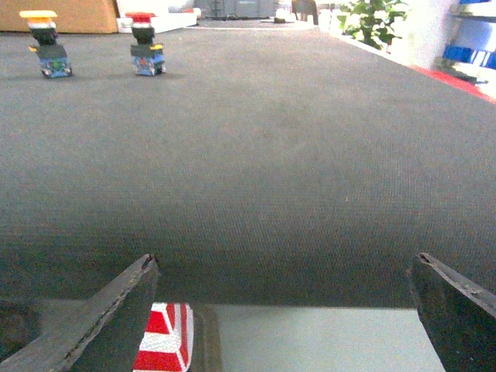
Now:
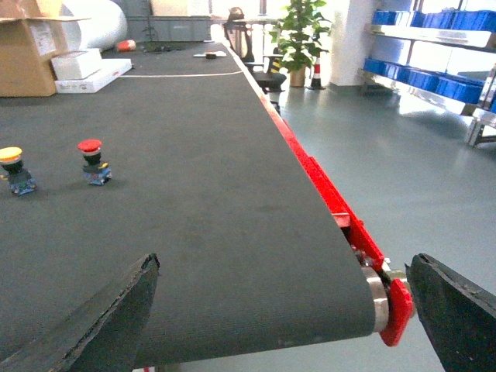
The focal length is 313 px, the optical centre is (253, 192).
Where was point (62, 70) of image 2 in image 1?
[124, 6]
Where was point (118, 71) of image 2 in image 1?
[182, 23]
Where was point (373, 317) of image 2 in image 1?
out of view
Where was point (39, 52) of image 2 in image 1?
out of view
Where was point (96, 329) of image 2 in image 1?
on the gripper
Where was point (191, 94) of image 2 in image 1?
[261, 36]
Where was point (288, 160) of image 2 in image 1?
[403, 73]
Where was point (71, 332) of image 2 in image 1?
on the gripper
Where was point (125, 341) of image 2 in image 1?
on the gripper
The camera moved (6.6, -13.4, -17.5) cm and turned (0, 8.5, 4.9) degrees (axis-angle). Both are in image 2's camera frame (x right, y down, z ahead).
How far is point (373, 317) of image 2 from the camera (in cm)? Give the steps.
In image 1: out of view, so can't triangulate
Depth ~ 38.4 cm
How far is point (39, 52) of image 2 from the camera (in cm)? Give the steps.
In image 1: out of view, so can't triangulate
Depth ~ 106.7 cm
